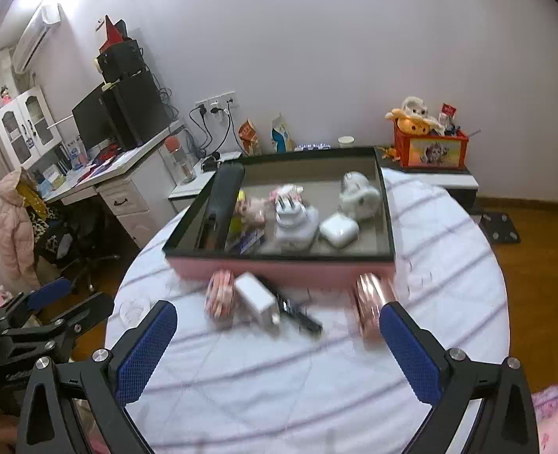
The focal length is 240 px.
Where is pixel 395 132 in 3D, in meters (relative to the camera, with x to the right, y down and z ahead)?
(0.542, -0.444, 0.974)

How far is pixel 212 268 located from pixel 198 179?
1.005m

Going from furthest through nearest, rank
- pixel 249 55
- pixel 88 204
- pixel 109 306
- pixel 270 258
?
1. pixel 88 204
2. pixel 249 55
3. pixel 270 258
4. pixel 109 306

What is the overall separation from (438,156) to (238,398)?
1.085 metres

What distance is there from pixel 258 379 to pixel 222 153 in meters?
1.321

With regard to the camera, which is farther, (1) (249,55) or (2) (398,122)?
(1) (249,55)

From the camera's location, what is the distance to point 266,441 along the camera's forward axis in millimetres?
148

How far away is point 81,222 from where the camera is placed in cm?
134.1

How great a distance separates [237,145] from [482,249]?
1.273 m

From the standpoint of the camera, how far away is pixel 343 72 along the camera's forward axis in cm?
92.1

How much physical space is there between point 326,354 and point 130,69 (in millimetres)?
1368

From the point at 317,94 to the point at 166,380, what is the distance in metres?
1.187

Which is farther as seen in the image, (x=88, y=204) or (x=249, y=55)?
(x=88, y=204)

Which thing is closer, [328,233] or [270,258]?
[270,258]

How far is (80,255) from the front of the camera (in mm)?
1243

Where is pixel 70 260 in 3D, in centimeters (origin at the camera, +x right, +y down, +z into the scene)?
(-142.2, 21.1, 119.2)

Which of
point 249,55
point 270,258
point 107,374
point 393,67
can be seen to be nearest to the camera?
point 107,374

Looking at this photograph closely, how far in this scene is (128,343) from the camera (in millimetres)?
69

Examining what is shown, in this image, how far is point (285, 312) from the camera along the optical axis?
24.4 centimetres

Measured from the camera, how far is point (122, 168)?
0.875 metres

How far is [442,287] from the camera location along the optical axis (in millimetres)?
217

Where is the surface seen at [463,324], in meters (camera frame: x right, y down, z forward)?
(0.187, 0.096, 0.178)

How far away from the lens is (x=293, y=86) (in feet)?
3.364
